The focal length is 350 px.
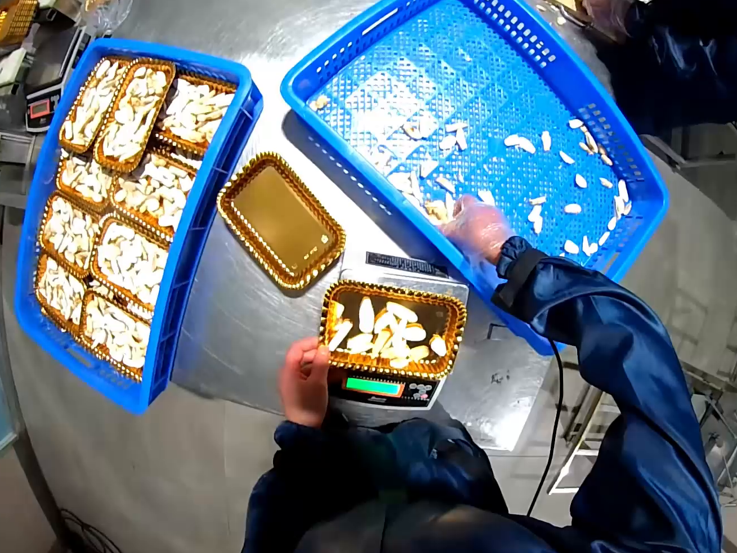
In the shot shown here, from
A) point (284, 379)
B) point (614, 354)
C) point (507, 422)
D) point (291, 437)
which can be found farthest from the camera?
point (507, 422)

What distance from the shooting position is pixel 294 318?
1.844 ft

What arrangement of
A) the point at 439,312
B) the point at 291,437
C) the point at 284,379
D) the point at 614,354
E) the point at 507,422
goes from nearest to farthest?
the point at 614,354, the point at 291,437, the point at 284,379, the point at 439,312, the point at 507,422

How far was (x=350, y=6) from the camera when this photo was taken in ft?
1.584

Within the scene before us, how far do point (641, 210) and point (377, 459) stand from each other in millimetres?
663

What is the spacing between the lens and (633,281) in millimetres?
1342

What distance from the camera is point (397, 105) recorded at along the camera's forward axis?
0.513m

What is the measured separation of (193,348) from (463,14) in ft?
2.551

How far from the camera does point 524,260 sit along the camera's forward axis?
36.7 centimetres

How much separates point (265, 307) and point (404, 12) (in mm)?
545

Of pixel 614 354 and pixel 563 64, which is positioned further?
pixel 563 64

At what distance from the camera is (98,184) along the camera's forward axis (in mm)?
462

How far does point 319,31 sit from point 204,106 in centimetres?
23.5

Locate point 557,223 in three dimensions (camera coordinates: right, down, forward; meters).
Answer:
(0.337, -0.100, 0.551)

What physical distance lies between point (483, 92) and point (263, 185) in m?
0.393

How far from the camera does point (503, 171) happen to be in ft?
1.766

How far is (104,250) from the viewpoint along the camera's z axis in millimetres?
476

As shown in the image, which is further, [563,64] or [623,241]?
[623,241]

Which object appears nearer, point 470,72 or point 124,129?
point 124,129

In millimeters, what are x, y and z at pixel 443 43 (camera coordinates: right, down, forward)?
(119, -407, 492)

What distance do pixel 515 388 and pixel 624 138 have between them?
52.0 centimetres

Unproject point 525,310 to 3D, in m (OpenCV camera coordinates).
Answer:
(0.171, 0.036, 0.352)

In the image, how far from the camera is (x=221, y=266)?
540 millimetres
